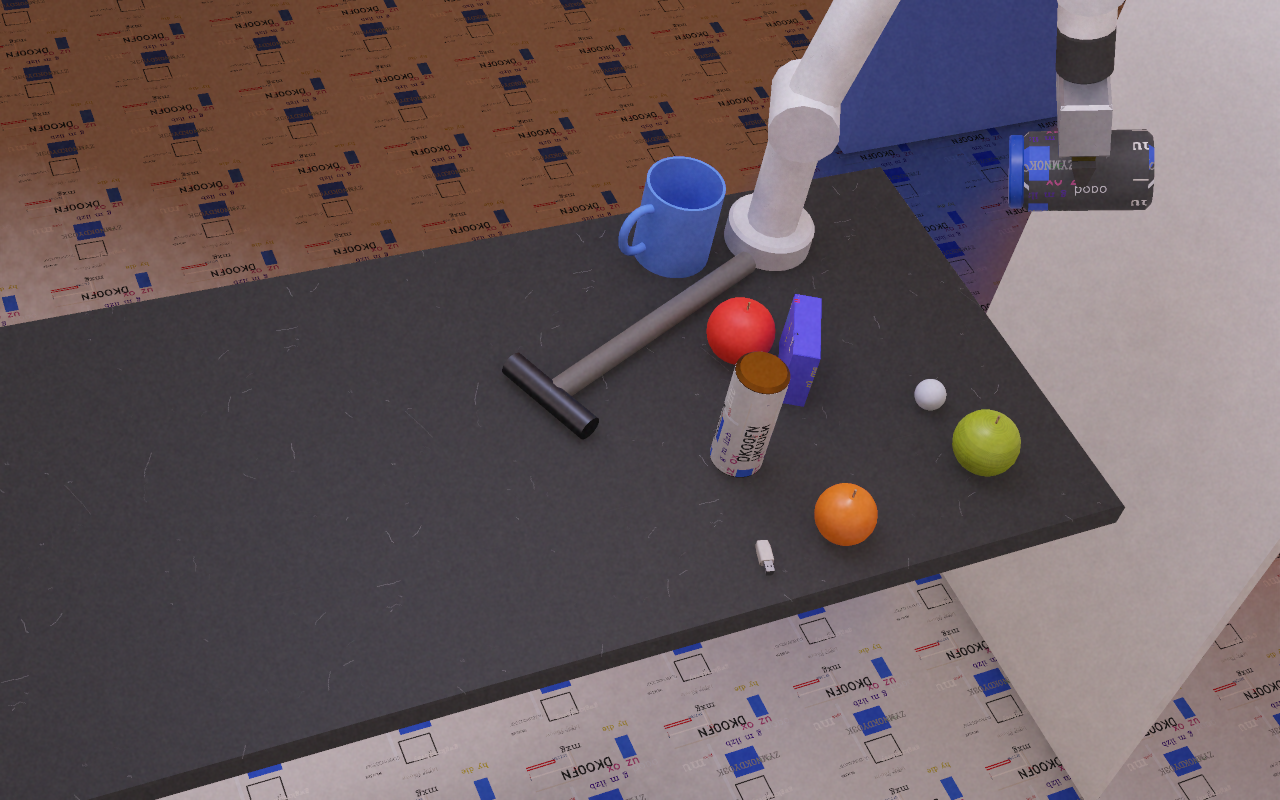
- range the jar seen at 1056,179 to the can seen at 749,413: 43 cm.
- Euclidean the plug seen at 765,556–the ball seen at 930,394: 28 cm.
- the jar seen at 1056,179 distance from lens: 179 cm.
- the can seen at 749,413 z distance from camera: 164 cm.
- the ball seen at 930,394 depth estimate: 179 cm.
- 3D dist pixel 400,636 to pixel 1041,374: 113 cm.
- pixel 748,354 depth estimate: 164 cm.
